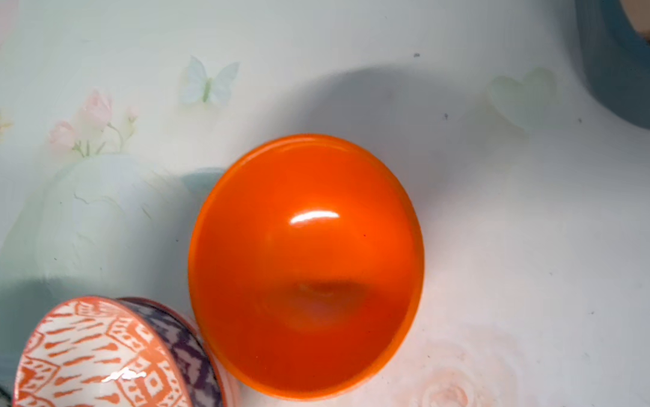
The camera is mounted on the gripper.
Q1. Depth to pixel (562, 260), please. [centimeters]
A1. about 20.5 centimeters

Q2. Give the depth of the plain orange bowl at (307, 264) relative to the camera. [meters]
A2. about 0.229 meters

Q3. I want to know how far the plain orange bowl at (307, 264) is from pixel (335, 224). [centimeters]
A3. about 2.7 centimeters

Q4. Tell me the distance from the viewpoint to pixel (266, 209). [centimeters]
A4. about 21.6 centimeters

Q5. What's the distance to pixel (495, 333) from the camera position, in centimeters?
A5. about 20.6 centimeters

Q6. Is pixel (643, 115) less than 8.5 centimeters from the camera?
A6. no

